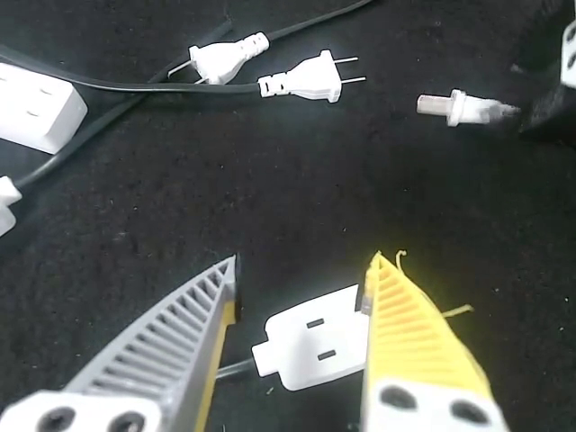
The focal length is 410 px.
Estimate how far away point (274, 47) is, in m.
0.215
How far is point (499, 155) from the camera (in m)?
0.198
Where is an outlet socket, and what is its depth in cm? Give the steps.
Location: (310, 346)
Endpoints: (300, 305), (325, 381)
Size in the image = √((325 - 300)² + (381 - 305)²) = 80 px
True size ≈ 2.8 cm
Distance = focal length × true size / size in the image = 410 × 2.8 / 80 = 14.3 cm
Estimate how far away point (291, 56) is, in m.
0.214
